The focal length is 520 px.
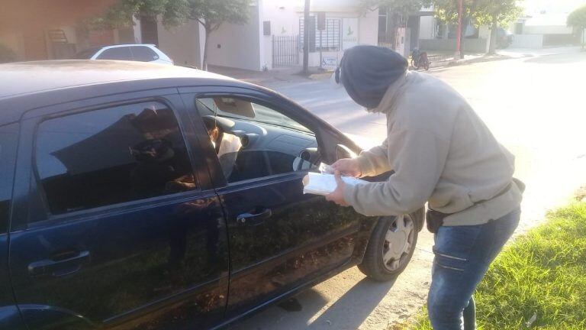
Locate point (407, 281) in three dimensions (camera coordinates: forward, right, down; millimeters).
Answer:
(3902, 863, 875)

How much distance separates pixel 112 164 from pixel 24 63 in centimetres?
110

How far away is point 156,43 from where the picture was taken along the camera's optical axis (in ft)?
81.3

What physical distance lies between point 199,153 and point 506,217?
145 cm

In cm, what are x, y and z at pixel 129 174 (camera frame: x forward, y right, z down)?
(240, -76, 4)

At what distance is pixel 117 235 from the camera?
88.1 inches

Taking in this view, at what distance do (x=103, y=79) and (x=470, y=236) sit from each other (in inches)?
70.5

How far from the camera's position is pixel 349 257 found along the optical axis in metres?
3.43

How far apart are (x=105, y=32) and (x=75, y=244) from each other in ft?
70.2

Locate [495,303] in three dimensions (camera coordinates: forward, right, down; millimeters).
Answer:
(3312, 1293, 884)

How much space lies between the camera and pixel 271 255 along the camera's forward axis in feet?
9.52

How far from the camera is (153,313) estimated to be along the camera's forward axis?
2.41 m

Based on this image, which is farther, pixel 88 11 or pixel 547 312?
pixel 88 11

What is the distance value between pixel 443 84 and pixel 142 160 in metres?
1.41

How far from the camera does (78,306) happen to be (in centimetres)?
214

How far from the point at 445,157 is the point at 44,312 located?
1679 mm

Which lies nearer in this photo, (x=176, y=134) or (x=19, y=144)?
(x=19, y=144)

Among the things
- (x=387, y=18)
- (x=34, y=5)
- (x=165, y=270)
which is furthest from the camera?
(x=387, y=18)

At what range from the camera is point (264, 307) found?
9.65ft

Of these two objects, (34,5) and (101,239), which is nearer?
(101,239)

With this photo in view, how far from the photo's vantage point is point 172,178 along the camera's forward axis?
2539 millimetres

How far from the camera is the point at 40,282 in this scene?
2018mm

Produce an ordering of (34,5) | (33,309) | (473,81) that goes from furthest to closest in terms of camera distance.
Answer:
(473,81) → (34,5) → (33,309)
